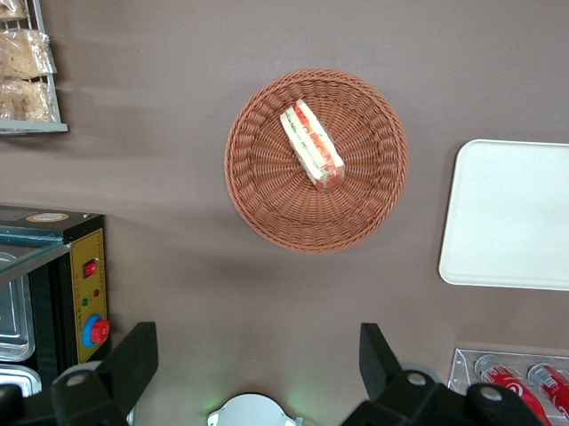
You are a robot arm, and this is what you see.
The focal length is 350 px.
Operator: Any idea how wide the basket at (276, 197) is? Tell me briefly.
Robot: Approximately 28.9 cm.
Operator: Please report the distance between the lens and the basket at (276, 197). Answer in a sentence.
Robot: Its depth is about 61.0 cm.
